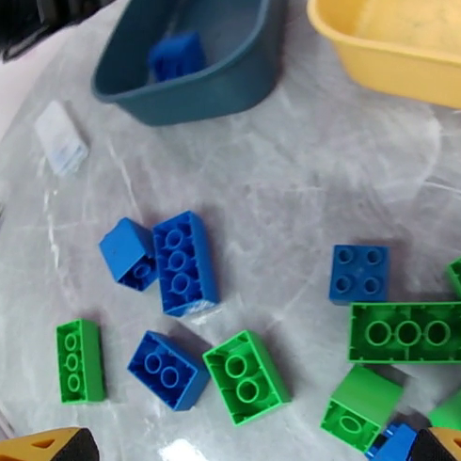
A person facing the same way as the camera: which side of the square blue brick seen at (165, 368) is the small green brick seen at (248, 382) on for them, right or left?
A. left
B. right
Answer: B
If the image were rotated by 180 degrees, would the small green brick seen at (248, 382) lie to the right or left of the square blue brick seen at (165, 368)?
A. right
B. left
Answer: B
